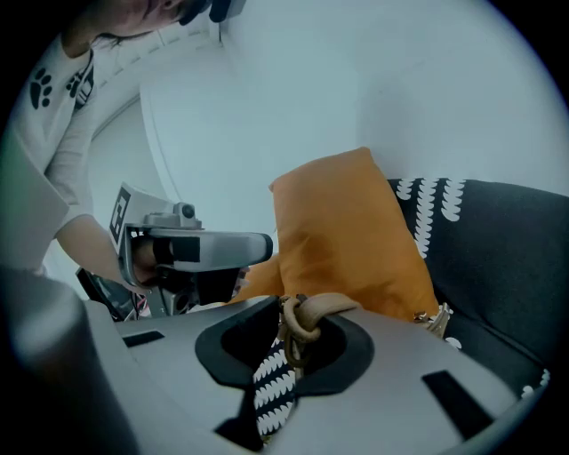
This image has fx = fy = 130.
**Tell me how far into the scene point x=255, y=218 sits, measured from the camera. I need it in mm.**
Approx. 1347 mm

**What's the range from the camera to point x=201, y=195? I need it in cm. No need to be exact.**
Approx. 121 cm

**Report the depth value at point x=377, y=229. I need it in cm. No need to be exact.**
Approx. 27 cm

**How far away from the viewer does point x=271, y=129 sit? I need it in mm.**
Approx. 862 mm

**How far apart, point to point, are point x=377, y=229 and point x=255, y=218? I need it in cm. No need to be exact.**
Approx. 120 cm

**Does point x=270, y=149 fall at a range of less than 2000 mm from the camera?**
Yep

